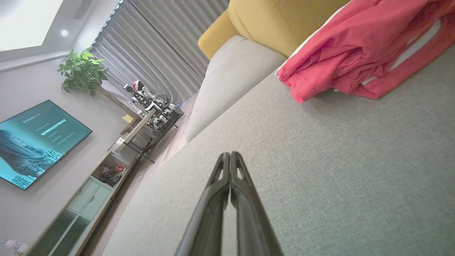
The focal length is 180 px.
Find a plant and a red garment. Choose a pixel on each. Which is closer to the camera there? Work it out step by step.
Plant: pixel (83, 71), depth: about 301.8 cm
Red garment: pixel (351, 52), depth: about 19.6 cm
Comparison: 19.6 < 301.8
Answer: red garment
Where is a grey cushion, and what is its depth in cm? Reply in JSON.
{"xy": [349, 155], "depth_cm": 18.1}
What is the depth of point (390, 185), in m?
0.147
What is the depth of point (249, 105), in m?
0.411
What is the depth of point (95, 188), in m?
2.111
